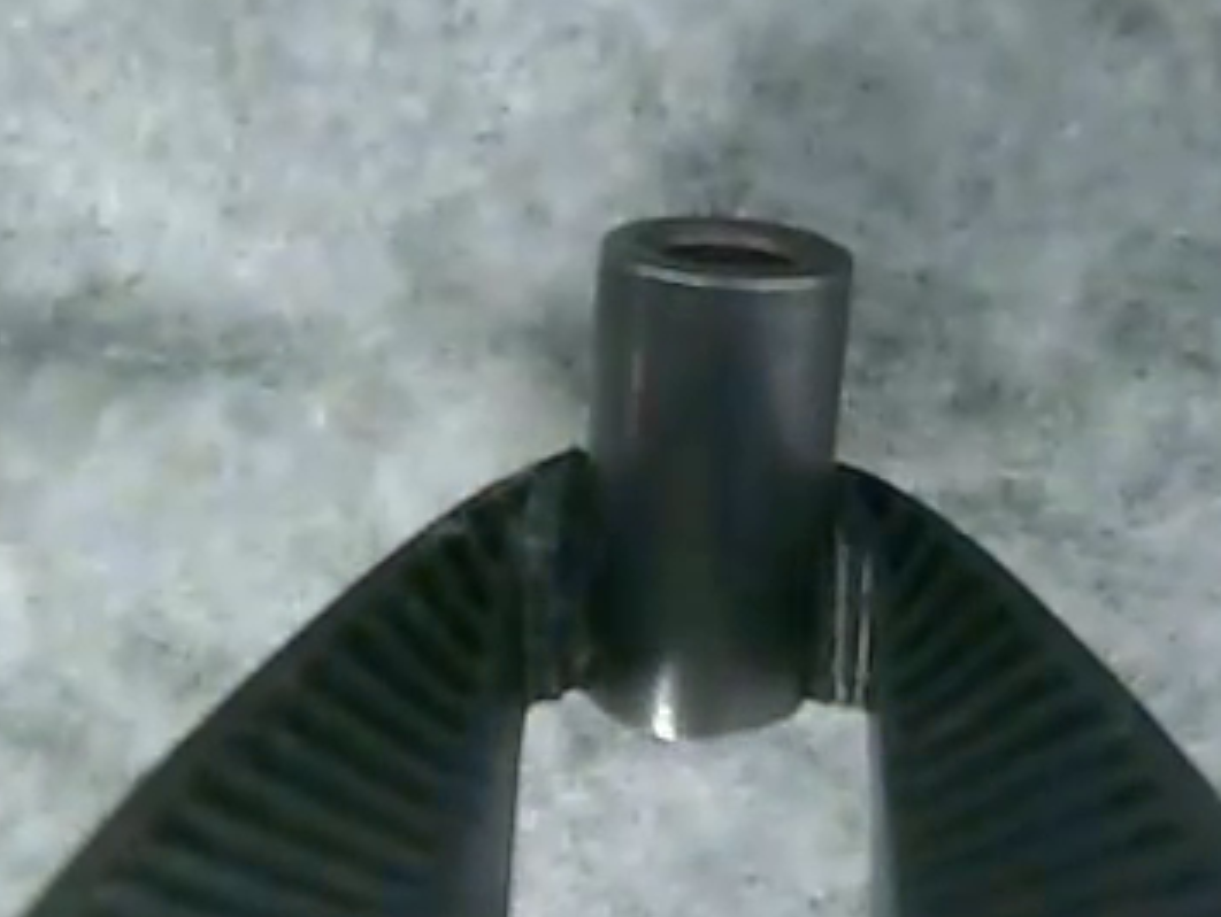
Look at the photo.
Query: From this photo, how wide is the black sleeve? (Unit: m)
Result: That'd be about 0.017 m.
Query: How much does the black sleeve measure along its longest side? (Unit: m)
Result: Roughly 0.039 m at its longest.
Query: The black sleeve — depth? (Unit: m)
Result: Estimated at 0.107 m.
